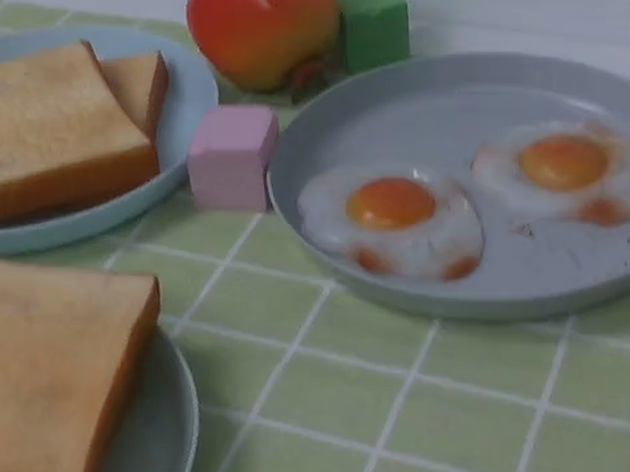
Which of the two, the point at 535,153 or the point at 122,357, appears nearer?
the point at 122,357

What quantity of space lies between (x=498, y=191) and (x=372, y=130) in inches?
3.00

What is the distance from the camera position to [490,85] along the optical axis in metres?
0.59

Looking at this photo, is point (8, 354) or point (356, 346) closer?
point (8, 354)

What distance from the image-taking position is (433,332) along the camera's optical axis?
18.31 inches

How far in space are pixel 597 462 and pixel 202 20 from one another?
0.29 metres

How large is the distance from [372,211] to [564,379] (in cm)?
11.5

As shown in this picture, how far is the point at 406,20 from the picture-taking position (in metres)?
0.61

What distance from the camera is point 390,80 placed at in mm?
583

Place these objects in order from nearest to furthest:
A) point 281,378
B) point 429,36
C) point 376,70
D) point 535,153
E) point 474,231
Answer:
point 281,378, point 474,231, point 535,153, point 376,70, point 429,36

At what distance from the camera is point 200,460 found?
0.42 meters

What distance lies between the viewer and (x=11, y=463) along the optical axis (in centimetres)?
37.4

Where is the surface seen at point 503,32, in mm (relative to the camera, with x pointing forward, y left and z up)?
(643, -101, 109)

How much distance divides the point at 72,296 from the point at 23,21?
321 mm

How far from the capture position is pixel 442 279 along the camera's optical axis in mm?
482

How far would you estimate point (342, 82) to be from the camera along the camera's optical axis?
57.4 cm

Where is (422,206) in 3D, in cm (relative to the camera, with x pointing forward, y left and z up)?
(51.4, -4.6, 1.3)

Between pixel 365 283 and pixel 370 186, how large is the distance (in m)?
0.08

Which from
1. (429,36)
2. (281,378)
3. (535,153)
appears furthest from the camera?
(429,36)

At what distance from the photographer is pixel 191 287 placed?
496 millimetres

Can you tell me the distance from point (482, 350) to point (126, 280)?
0.443ft

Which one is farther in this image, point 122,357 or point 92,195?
point 92,195

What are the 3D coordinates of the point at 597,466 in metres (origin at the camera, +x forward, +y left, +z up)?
(0.407, -0.093, -0.076)
